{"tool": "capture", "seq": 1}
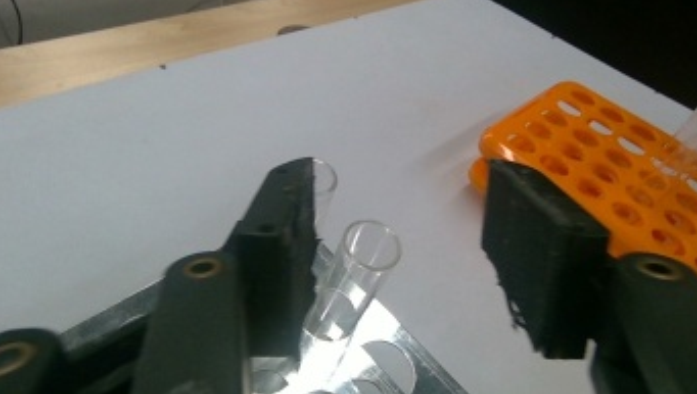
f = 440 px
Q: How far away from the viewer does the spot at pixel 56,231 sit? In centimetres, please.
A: 21.9
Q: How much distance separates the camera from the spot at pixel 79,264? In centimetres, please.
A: 20.9
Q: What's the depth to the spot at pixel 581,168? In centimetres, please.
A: 24.9
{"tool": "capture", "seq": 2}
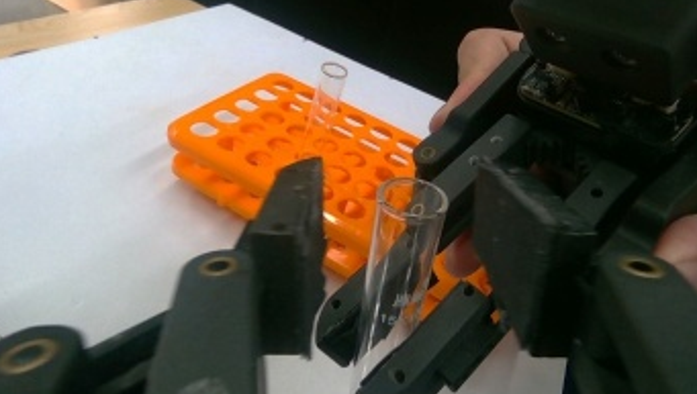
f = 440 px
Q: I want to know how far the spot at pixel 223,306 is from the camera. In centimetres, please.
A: 6.2
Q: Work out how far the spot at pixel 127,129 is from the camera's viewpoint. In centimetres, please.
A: 34.3
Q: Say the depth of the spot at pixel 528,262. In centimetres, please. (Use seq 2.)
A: 7.5
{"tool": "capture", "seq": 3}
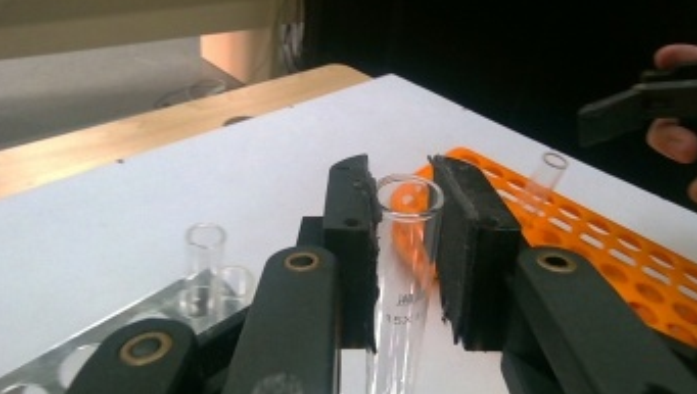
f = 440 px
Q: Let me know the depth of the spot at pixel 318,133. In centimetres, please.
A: 47.4
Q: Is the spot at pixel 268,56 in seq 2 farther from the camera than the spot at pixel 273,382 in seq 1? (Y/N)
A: Y
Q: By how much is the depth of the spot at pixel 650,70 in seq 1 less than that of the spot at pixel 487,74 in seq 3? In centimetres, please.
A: 24.5
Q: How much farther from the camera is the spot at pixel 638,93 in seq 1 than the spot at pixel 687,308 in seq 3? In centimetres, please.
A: 15.4
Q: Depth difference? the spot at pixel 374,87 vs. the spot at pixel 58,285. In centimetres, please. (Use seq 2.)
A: 25.2
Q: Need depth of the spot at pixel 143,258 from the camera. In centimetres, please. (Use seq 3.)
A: 30.4
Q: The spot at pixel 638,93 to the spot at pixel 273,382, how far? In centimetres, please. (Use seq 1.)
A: 46.4
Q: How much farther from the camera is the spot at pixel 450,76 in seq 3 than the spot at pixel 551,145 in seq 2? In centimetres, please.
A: 113.1
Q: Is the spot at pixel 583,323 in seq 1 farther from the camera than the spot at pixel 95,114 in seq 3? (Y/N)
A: N
